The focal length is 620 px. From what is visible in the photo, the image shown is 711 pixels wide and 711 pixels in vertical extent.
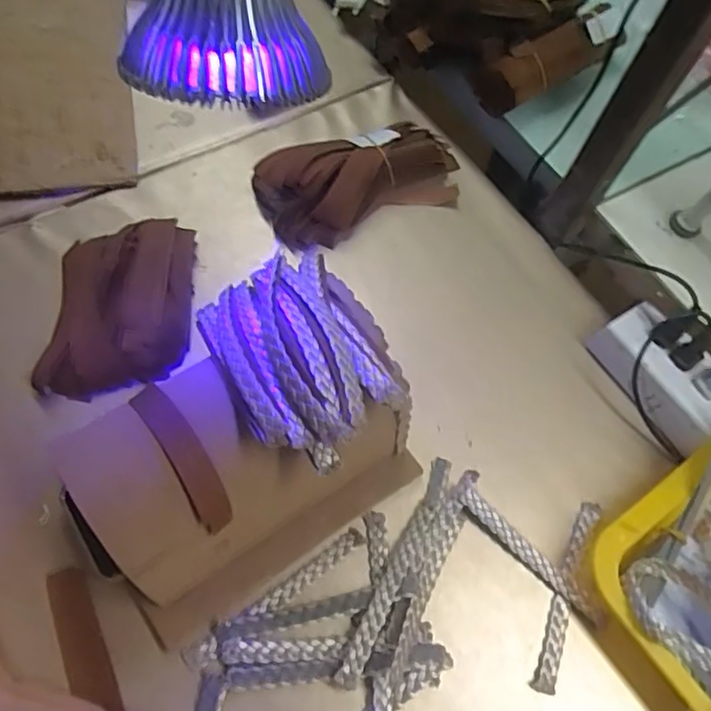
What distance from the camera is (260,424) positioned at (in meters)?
0.339

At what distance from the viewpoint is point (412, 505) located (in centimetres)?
45.5

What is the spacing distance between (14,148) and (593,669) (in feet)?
2.046

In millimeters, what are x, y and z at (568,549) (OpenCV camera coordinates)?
(155, 141, 453)

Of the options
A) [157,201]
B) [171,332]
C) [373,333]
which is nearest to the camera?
[373,333]

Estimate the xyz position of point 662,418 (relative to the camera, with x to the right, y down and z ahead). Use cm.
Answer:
(24.6, 5.0, 49.8)

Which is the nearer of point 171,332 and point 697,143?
point 171,332

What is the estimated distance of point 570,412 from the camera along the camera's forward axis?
510 mm

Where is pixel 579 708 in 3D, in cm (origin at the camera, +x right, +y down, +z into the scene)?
(14.6, 22.9, 40.5)

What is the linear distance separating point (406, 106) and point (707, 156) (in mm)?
296

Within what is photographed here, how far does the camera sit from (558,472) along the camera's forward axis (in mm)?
481

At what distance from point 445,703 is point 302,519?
147 mm

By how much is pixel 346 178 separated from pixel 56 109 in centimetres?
28.4

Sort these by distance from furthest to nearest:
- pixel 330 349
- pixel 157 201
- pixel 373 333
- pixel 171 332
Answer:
pixel 157 201 > pixel 171 332 > pixel 373 333 > pixel 330 349

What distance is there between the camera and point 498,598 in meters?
0.434

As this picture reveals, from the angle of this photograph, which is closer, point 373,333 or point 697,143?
point 373,333

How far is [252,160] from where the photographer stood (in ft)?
1.868

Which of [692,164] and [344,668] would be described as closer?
[344,668]

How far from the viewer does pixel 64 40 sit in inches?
23.86

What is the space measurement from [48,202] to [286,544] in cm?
36.0

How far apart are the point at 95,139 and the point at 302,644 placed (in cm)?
45.9

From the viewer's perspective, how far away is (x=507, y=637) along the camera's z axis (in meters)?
0.423

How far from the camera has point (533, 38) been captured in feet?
1.897
